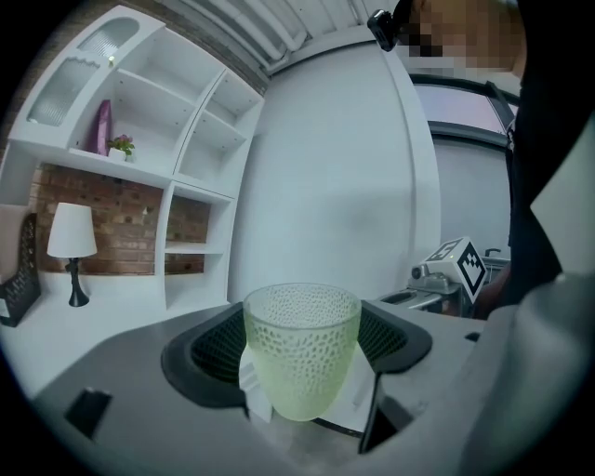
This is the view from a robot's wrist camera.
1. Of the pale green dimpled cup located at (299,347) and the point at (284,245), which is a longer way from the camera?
point at (284,245)
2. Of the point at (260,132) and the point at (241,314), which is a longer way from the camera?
point at (260,132)
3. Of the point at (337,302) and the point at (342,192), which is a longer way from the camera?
point at (342,192)
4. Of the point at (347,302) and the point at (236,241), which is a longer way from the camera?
point at (236,241)
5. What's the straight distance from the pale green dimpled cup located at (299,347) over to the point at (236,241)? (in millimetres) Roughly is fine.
908
